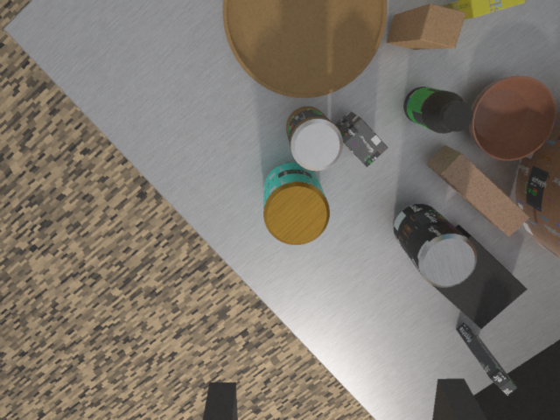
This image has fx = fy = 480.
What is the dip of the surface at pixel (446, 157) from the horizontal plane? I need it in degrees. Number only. 90
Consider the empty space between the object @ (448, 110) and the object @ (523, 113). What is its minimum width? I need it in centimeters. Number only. 2.9
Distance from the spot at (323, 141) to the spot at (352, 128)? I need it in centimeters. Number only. 6.8
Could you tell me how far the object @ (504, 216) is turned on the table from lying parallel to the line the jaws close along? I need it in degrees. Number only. 41
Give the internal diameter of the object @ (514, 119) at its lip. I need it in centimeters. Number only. 9.7
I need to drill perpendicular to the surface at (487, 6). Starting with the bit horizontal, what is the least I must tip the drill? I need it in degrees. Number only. 90
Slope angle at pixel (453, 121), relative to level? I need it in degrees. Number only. 0
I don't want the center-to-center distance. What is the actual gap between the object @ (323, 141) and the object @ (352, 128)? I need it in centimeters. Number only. 0.4
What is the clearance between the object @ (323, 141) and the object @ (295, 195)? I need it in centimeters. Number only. 2.0
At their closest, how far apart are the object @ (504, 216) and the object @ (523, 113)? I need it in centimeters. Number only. 2.1
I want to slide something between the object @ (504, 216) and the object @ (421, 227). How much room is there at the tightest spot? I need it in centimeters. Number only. 3.5
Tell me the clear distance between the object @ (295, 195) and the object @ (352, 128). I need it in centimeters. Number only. 5.3
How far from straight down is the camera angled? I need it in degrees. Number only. 18
